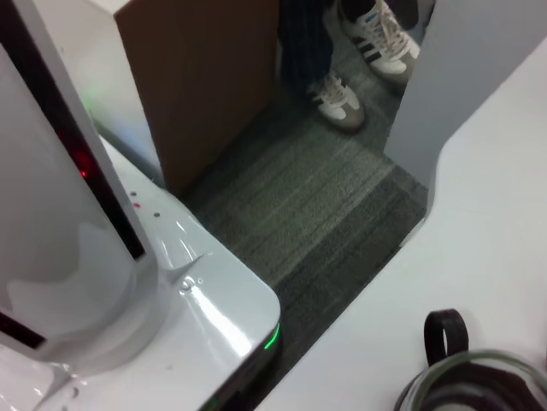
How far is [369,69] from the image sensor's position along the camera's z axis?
1.311 m

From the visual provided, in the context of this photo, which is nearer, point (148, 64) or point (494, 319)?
point (494, 319)

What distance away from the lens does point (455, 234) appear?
0.986ft

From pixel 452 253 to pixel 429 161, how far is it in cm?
77.2

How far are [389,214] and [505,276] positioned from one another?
0.878m

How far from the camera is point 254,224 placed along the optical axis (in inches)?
45.48

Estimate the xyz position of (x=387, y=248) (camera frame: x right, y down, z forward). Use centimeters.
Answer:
(23.5, 8.8, 112.2)

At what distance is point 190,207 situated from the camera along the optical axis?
116.4cm

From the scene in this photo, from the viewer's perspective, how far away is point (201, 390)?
748mm

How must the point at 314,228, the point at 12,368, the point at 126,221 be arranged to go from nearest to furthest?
the point at 126,221 < the point at 12,368 < the point at 314,228

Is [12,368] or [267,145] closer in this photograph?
[12,368]

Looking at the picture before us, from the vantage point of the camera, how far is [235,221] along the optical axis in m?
1.159

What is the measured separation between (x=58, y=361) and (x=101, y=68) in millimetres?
437

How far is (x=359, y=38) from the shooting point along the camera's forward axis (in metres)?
1.158

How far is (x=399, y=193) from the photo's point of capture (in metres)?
1.183

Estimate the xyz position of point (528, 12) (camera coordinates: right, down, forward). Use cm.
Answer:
(31.8, -25.0, 66.6)

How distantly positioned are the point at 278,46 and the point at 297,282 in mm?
517

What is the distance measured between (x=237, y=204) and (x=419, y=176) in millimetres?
404

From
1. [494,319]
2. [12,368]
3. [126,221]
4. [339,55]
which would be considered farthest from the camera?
[339,55]

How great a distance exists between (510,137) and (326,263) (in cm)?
79.6

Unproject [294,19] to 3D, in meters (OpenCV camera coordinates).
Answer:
(0.031, -0.383, 1.056)

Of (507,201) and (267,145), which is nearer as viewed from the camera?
(507,201)

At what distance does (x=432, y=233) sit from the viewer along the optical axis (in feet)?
0.988
